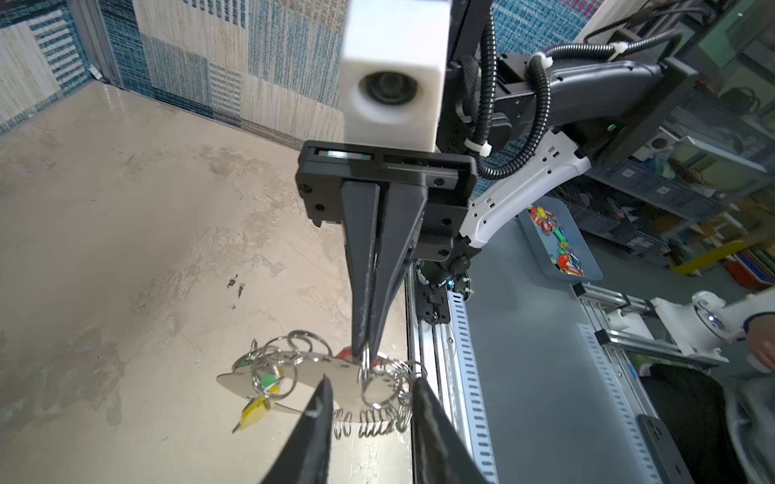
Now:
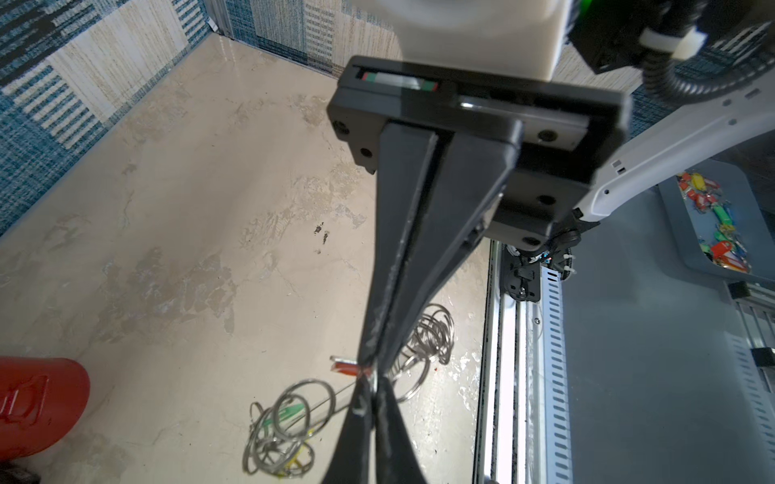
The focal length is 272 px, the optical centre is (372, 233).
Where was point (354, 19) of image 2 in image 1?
[261, 81]
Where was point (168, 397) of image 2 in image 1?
out of view
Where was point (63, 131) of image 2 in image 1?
out of view
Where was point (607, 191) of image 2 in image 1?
[484, 221]
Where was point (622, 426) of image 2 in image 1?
[526, 419]
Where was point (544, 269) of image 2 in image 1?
[450, 293]
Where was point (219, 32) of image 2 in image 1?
[104, 81]
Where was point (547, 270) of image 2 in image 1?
[452, 293]
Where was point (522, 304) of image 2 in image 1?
[437, 327]
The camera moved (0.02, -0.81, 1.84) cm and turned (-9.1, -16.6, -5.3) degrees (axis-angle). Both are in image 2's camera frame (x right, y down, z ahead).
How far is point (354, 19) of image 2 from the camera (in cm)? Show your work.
Same point in image 1: (261, 81)
Lens distortion: small, but non-square pixels can throw off triangulation
Depth by eye ≈ 58.9 cm
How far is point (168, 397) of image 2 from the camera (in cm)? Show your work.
Same point in image 1: out of view, so can't triangulate
Depth by eye ≈ 33.6 cm
